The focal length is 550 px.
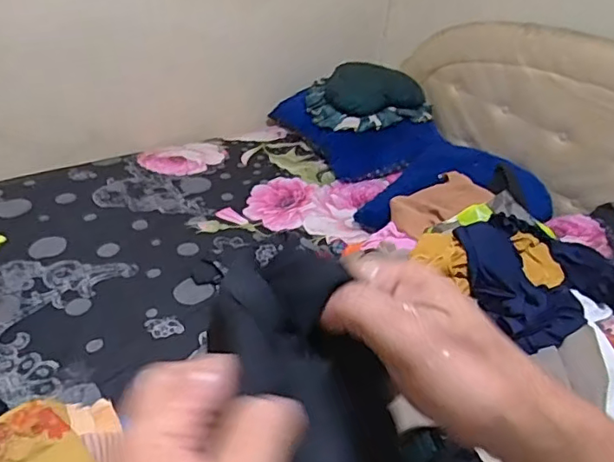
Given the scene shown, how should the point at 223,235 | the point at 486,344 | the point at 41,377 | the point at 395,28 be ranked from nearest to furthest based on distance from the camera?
the point at 486,344, the point at 41,377, the point at 223,235, the point at 395,28

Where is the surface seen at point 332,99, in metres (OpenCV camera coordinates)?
(0.073, -0.376, 1.583)

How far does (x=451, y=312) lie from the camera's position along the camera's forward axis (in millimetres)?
228

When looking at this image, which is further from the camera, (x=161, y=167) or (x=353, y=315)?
(x=161, y=167)

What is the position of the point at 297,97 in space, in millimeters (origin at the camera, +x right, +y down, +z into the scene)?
(-28, -413, 1714)

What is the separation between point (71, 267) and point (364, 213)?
64.4cm

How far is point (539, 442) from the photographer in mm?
220

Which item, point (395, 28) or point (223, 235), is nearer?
point (223, 235)

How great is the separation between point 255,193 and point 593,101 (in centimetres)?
83.4

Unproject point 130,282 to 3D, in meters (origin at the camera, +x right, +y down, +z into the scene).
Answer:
(-0.347, 0.102, 1.088)

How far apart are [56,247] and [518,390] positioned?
1122 mm

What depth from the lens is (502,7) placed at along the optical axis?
160.8 centimetres

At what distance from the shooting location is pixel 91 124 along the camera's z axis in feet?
5.18

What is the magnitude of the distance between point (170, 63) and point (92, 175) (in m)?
0.47

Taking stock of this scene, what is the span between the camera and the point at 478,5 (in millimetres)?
1688

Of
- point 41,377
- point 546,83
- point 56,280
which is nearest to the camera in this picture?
point 41,377

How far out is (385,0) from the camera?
187.3 cm

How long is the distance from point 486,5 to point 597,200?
67.9 cm

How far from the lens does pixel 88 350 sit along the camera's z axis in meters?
0.94

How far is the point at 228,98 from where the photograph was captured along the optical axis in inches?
70.32

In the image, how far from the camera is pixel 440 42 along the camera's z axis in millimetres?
1646

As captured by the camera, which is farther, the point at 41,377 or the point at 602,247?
the point at 602,247

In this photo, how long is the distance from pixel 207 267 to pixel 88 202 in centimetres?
38.7
